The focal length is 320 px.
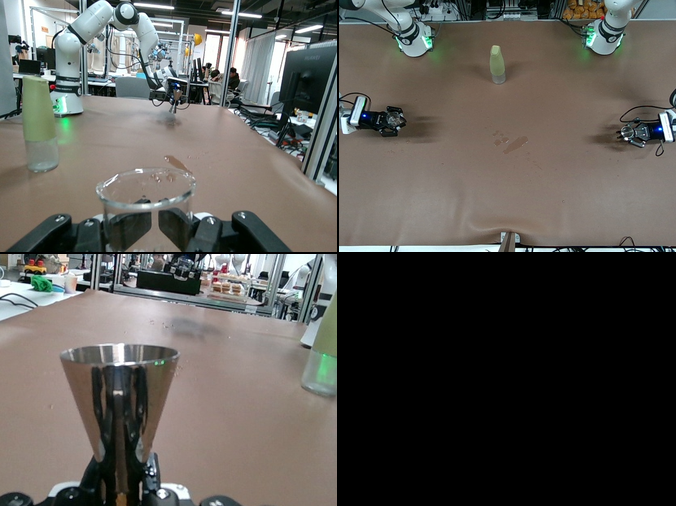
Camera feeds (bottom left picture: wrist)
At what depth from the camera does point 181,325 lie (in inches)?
45.50

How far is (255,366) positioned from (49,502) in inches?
29.09

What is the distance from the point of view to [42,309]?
1059mm

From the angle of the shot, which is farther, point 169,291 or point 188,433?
point 169,291

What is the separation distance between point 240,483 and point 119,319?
33.35 inches

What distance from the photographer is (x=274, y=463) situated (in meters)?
0.406

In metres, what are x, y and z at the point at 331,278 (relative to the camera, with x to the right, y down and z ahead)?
(0.551, -0.344, 1.087)

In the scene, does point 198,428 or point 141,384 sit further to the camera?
point 198,428

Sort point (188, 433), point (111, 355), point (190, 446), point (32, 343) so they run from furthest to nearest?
point (32, 343)
point (188, 433)
point (190, 446)
point (111, 355)

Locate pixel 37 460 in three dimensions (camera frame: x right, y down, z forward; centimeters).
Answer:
(-14.0, 8.5, 33.0)

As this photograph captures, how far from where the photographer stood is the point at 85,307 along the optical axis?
48.28 inches

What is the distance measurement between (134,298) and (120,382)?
65.54 inches

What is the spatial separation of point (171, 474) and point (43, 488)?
0.133m

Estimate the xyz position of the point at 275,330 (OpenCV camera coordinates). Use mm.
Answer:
(465, -220, 1403)

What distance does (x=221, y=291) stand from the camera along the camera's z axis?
257.7 centimetres

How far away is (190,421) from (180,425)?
0.022 meters

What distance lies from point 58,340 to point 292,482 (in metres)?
0.590

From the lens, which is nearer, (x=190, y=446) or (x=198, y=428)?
(x=190, y=446)

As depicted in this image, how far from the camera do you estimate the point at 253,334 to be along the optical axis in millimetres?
1216

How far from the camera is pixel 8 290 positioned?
1.402 meters

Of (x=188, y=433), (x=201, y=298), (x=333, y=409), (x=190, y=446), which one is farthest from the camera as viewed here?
(x=201, y=298)

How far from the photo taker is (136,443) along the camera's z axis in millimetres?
118

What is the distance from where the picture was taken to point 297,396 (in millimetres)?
651
